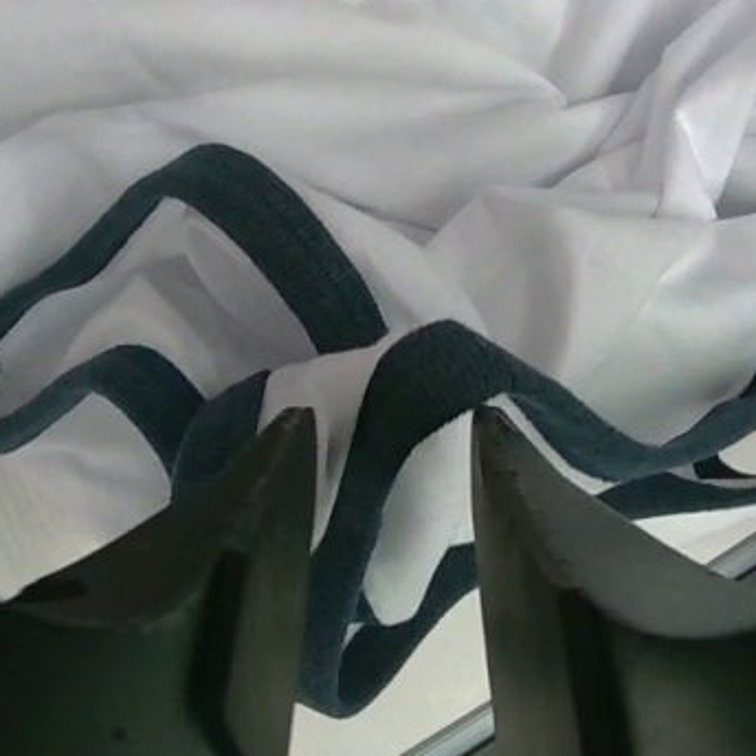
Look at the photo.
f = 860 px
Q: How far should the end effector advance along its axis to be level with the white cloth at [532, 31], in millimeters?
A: Around 127 mm to go.
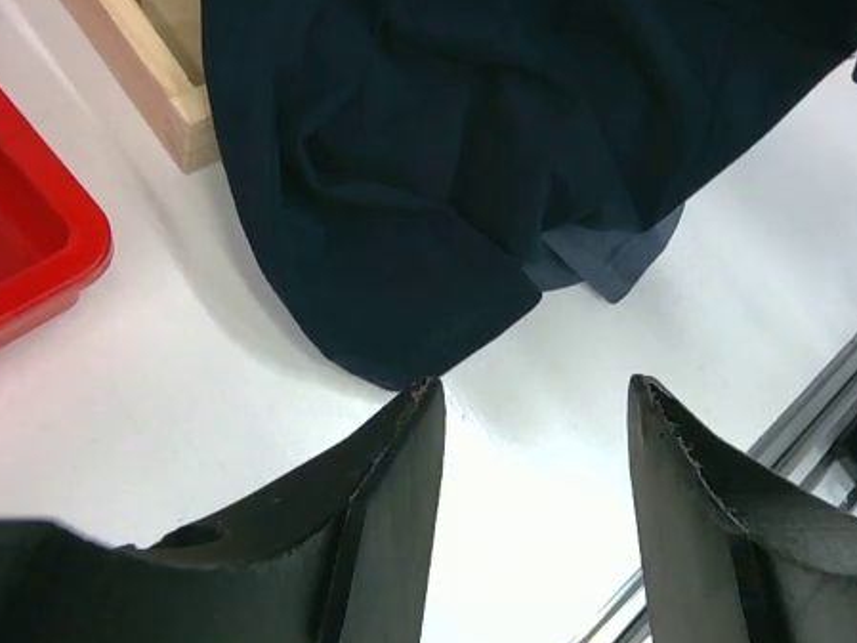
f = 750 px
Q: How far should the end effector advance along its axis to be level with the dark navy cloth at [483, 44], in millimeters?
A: Around 256 mm to go.
